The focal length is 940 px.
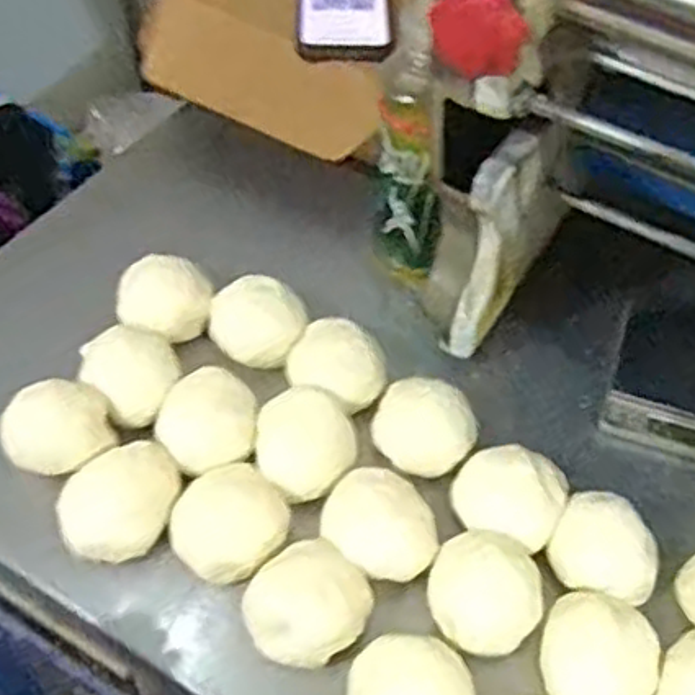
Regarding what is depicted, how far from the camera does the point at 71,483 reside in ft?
1.958

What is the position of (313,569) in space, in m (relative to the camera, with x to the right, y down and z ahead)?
(-0.018, 0.127, 0.547)

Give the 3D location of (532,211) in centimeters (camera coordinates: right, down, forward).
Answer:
(12.7, -9.3, 63.0)

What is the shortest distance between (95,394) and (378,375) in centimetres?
18.6

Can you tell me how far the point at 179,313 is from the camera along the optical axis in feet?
2.259

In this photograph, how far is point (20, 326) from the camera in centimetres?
69.9

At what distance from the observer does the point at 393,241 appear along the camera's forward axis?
711mm

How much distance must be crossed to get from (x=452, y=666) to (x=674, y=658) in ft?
0.420

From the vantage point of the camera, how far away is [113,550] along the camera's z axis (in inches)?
22.87

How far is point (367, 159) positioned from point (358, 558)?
0.325 metres

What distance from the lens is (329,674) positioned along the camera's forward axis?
21.63 inches

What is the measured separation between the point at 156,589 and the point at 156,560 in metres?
0.017

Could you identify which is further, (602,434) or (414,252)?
(414,252)

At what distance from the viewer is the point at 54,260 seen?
2.456ft

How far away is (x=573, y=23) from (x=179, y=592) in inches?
15.75

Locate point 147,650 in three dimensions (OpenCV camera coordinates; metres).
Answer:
(-0.115, 0.178, 0.574)

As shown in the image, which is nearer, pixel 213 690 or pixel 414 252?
pixel 213 690

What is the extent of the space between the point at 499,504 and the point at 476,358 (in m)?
0.137

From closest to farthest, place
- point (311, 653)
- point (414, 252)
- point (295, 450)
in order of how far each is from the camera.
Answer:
point (311, 653) → point (295, 450) → point (414, 252)

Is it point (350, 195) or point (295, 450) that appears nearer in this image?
point (295, 450)

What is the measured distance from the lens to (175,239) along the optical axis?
78.3 cm

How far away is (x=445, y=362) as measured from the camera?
68.7 centimetres

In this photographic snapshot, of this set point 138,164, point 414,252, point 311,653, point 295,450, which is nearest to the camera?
point 311,653
